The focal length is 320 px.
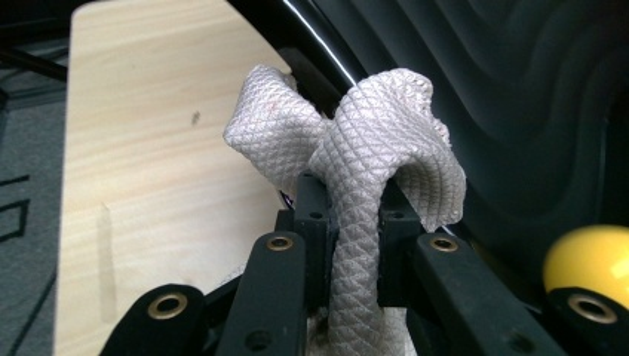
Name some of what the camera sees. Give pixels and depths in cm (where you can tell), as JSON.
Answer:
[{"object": "yellow ball", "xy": [586, 260]}, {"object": "white quilted cloth", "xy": [371, 141], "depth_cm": 8.5}]

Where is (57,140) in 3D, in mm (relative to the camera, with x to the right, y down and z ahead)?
(-845, -126, 1048)

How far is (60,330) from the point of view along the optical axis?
0.665ft

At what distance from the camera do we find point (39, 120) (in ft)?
3.566

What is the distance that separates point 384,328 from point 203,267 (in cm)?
17.1

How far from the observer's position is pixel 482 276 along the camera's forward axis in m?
0.062

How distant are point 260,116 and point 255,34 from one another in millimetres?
285

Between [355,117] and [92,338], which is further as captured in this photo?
[92,338]

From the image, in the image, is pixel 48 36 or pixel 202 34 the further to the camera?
pixel 48 36

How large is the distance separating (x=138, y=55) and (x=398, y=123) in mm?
340

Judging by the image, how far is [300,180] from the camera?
0.320 ft

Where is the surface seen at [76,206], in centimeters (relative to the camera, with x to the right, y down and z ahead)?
(-18.3, 2.2, 24.6)

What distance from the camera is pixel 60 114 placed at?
1.099 meters

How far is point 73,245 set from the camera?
0.230 meters

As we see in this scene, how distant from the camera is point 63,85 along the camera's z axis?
3.822 ft

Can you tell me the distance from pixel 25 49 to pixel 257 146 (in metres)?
1.660

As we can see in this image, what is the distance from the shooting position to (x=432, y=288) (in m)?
0.063

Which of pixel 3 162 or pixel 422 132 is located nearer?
pixel 422 132
